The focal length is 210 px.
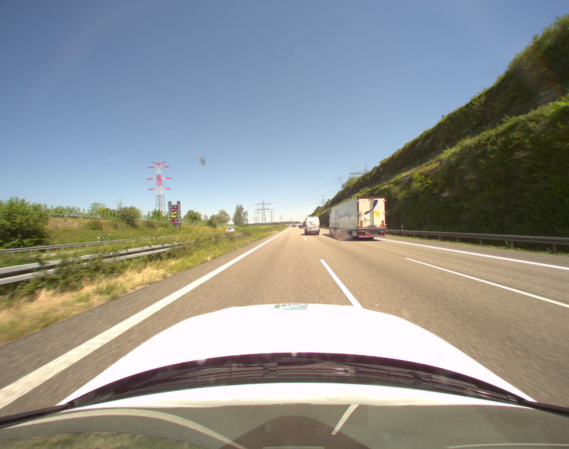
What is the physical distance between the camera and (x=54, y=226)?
28.0 metres

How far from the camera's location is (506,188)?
605 inches

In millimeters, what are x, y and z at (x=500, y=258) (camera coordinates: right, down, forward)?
(8787, 1440, 8809)

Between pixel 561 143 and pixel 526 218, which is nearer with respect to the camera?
pixel 561 143

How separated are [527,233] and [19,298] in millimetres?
21603

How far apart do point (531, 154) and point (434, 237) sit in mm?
9781

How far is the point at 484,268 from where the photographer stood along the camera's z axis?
22.9 ft

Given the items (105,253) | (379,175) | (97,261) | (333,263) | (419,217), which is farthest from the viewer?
(379,175)

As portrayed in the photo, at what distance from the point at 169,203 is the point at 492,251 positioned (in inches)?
2201

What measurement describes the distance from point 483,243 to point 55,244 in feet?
133

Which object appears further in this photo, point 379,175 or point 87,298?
point 379,175

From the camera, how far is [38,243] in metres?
22.5

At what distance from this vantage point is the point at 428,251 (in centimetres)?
1127

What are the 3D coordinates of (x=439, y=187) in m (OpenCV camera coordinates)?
(16.49, -3.85, 23.24)

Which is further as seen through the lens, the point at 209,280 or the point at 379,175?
the point at 379,175

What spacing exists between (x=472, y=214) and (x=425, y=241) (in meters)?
4.29

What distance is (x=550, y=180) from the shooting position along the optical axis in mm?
12685

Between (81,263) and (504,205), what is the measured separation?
914 inches

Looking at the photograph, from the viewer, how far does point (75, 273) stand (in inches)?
205

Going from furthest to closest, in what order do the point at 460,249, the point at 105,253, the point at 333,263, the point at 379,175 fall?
the point at 379,175 > the point at 460,249 > the point at 333,263 > the point at 105,253

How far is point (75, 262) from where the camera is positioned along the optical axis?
17.0 feet

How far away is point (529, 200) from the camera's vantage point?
539 inches

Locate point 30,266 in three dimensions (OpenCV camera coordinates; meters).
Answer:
(-5.30, 0.87, 4.38)
